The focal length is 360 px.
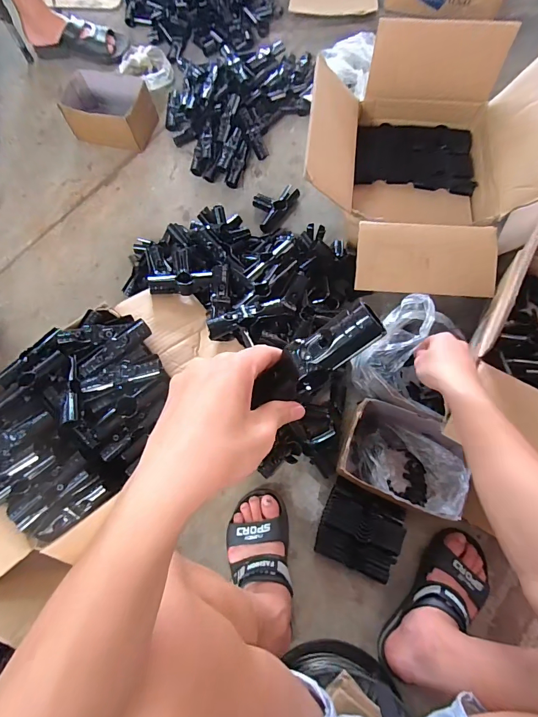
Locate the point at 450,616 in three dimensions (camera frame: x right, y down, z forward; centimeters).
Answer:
(27.4, 39.0, 55.0)

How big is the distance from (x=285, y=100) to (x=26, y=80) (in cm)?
77.8

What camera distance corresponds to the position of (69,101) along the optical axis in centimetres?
92.4

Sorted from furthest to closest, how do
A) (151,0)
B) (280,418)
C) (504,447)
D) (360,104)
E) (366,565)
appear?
(151,0) → (360,104) → (366,565) → (504,447) → (280,418)

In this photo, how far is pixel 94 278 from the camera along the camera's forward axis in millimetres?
850

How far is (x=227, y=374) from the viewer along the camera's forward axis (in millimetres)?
240

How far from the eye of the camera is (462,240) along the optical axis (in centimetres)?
70.3

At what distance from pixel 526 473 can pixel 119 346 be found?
0.580m

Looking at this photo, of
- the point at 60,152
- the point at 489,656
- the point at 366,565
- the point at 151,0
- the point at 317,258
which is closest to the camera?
the point at 489,656

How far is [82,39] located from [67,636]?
4.701 ft

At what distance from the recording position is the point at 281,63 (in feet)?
3.375

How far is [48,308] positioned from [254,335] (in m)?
0.517

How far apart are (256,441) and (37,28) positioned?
1456 mm

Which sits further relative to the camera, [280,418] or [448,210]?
[448,210]

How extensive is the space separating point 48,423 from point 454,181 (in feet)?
3.220

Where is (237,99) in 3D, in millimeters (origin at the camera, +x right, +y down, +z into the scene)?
(-81, -675, 949)

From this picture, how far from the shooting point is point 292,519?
26.66 inches

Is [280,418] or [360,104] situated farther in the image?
[360,104]

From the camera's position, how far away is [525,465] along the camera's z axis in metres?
0.352

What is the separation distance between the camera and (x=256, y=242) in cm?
81.0

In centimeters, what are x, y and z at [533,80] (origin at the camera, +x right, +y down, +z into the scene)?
(51.4, -54.0, 70.6)

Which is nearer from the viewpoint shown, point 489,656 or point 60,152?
point 489,656

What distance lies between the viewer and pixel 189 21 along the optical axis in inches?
42.43
